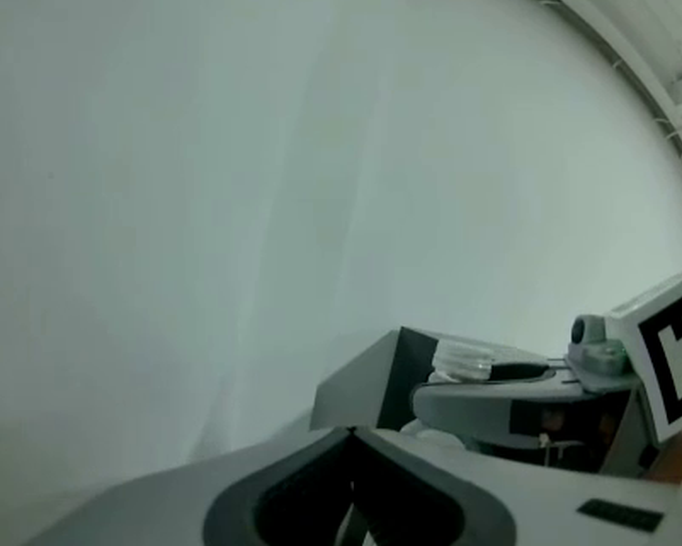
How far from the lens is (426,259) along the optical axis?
1.950 ft

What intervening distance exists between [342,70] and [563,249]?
0.816m

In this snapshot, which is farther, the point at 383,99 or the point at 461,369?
the point at 383,99

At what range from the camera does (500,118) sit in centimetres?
65.1

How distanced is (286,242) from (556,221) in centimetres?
81.7

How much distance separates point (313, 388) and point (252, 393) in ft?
0.397

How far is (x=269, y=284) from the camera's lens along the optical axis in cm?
46.7

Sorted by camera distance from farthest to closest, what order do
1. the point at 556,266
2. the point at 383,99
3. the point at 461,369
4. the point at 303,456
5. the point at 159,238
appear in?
the point at 556,266, the point at 383,99, the point at 159,238, the point at 461,369, the point at 303,456

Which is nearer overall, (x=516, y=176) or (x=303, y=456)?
(x=303, y=456)

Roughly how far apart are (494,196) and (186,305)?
0.769 metres

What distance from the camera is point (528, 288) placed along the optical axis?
64.8 centimetres

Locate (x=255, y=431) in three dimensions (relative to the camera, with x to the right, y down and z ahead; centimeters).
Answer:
(-17.4, 31.6, 44.6)

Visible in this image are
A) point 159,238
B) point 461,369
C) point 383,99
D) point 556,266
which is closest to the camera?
point 461,369

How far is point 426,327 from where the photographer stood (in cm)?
59.3

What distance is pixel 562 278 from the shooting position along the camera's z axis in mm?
675

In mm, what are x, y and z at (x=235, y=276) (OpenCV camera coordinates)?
(-185, 4, 436)

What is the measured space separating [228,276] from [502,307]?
2.215 ft

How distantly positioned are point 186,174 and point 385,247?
0.420m

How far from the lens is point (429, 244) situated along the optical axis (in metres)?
0.596

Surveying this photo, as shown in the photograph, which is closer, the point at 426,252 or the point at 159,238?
the point at 159,238

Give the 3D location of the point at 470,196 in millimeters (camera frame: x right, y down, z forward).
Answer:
(331, -204, 620)

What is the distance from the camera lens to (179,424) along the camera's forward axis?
0.398 meters

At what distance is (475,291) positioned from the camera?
61.7 centimetres
